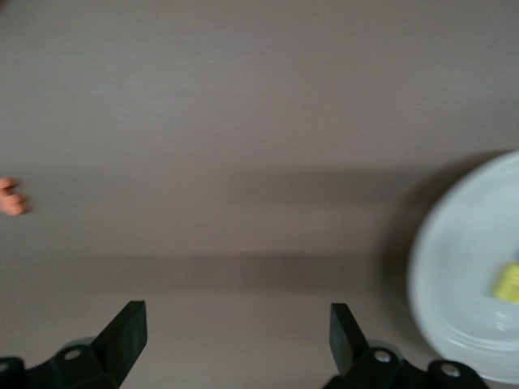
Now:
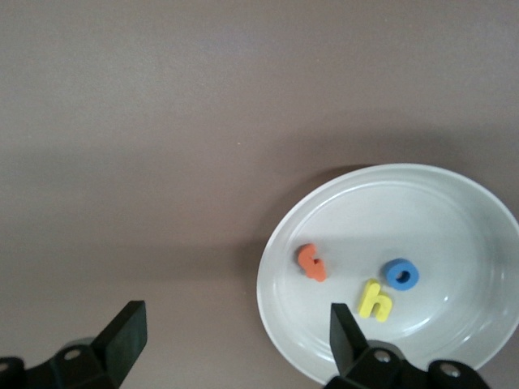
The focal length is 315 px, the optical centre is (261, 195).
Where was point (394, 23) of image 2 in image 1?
out of view
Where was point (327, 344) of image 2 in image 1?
[459, 330]
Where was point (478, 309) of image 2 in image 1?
out of view
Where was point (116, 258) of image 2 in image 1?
[249, 240]
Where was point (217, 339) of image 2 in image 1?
hidden
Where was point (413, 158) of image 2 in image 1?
out of view
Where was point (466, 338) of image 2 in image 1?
out of view
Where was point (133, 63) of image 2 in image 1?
[304, 41]
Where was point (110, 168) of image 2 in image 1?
[261, 144]
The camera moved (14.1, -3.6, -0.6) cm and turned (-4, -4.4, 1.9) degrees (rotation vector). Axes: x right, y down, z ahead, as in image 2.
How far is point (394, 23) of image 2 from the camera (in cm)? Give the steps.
In image 1: out of view, so can't triangulate
Estimated depth ≈ 20.9 cm
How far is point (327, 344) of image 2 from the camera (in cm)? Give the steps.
In image 1: (459, 330)
Lens distortion: small
Corrected for the turn = (459, 330) rotated by (4, 4.4, -1.9) degrees = (493, 304)
Disparity in x = 493 - 327 = 166 px
Pixels from centre = 493 - 261 = 232 px
Depth = (focal length × move right - pixels from centre × move ahead) / disparity = (315 × 14.1 - 232 × (-0.6)) / 166 = (4441.5 - (-139.2)) / 166 = 4580.7 / 166 = 27.6 cm
